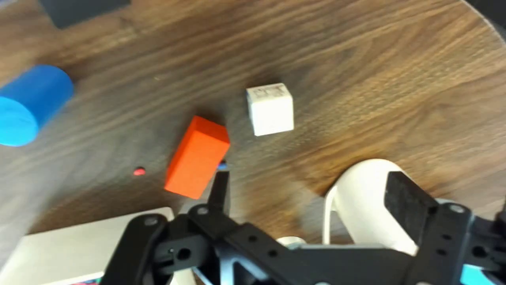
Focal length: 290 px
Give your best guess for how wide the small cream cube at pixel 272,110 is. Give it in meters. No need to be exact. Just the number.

0.03

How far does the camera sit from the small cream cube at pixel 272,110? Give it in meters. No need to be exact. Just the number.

0.22

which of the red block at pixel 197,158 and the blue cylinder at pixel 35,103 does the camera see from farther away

red block

